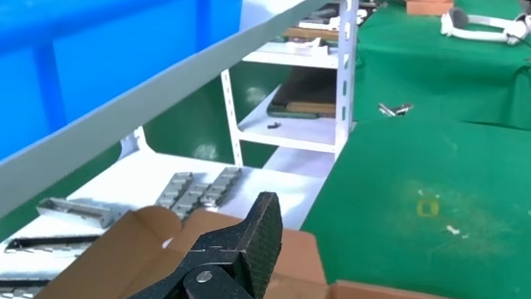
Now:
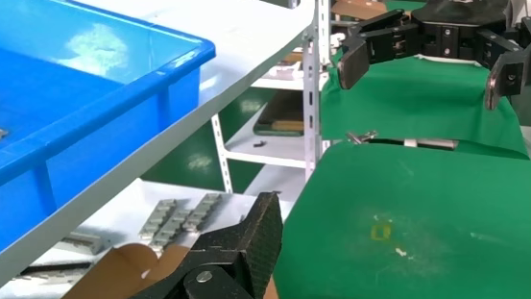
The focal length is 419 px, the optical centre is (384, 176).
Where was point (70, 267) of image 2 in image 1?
[77, 241]
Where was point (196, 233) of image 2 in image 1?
[215, 208]
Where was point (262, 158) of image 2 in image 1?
[277, 139]
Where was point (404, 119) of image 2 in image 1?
[430, 100]
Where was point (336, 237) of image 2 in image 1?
[378, 212]
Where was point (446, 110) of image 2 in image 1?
[476, 89]
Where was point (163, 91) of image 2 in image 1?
out of view
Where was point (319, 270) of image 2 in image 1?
[362, 247]
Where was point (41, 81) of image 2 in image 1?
out of view
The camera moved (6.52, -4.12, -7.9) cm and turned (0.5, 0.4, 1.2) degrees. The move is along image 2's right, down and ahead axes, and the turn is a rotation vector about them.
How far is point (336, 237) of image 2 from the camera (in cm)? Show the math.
Same point in image 1: (378, 212)
Lens distortion: small
Corrected for the turn = (378, 212) rotated by (-0.5, -0.4, -1.2) degrees = (376, 216)
Shift in x = 376 - 336 = 40 px
Pixels from centre = 376 - 384 = -8 px
Depth = (focal length · move right - pixels from centre · move ahead) / shift = (419 · 6.52 - (-8) · (-7.9)) / 40 = (2731.88 - 63.2) / 40 = 2668.68 / 40 = 66.7 cm
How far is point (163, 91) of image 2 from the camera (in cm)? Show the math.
Same point in image 1: out of view, so can't triangulate
Depth ≈ 35.0 cm
